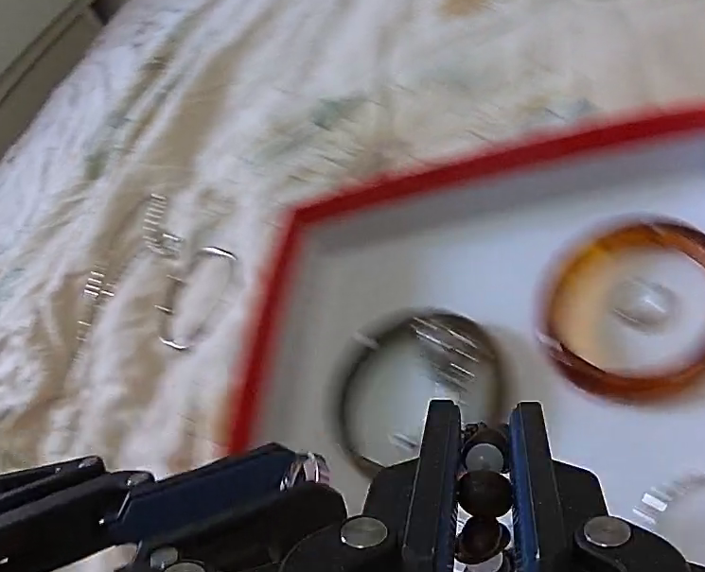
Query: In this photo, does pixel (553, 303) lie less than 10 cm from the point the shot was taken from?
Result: No.
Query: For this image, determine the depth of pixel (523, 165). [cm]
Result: Estimated at 23.3 cm.
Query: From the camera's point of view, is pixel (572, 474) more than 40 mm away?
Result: Yes.
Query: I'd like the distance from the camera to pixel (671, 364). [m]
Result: It's 0.179 m away.
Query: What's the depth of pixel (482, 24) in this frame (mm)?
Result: Somewhere near 376 mm.
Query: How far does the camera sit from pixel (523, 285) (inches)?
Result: Approximately 9.1 in.
